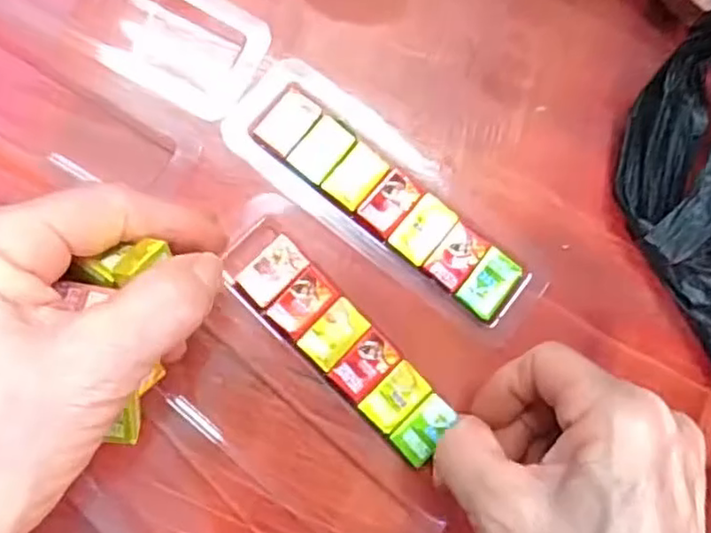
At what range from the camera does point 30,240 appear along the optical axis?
0.555 feet

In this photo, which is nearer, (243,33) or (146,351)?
(146,351)

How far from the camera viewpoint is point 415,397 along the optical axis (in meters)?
0.25

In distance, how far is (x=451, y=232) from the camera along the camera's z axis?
0.26 m

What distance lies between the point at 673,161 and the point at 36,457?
249 millimetres

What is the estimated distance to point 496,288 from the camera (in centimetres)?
26.2

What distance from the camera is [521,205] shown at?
276 mm

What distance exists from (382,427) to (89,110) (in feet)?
0.55

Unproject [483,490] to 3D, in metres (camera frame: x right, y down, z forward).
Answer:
(0.038, 0.068, 0.200)

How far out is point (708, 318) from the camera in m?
0.26

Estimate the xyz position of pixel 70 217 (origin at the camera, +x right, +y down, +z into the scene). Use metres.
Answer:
(-0.076, -0.013, 0.178)

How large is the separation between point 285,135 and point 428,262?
75 mm

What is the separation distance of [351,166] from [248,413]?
104mm

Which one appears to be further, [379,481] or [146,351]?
[379,481]

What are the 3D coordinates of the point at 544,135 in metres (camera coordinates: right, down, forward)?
(0.080, -0.055, 0.281)

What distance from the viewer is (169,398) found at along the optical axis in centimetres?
25.1

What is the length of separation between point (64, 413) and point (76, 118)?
14.1 cm

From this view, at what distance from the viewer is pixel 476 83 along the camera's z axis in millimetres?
281

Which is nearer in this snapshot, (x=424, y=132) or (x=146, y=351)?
(x=146, y=351)

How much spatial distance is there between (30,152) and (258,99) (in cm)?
9.0

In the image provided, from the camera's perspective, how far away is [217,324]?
10.11 inches
